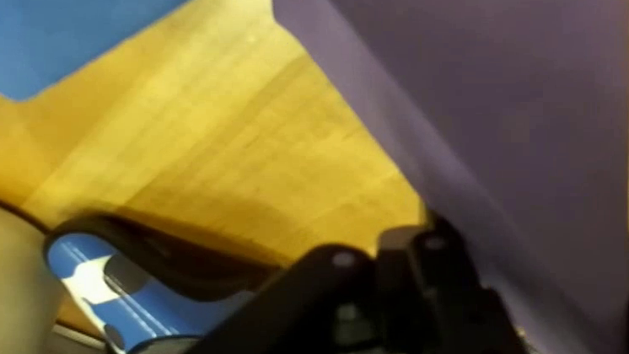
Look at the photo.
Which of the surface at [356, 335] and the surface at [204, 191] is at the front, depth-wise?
The surface at [356, 335], it seems.
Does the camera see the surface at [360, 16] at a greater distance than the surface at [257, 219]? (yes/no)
No
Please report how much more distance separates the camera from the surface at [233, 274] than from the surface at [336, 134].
That's about 6.0 centimeters.
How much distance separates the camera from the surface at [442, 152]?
11.8 centimeters, roughly.
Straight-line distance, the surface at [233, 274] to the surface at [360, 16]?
Straight line: 15.0 centimeters.
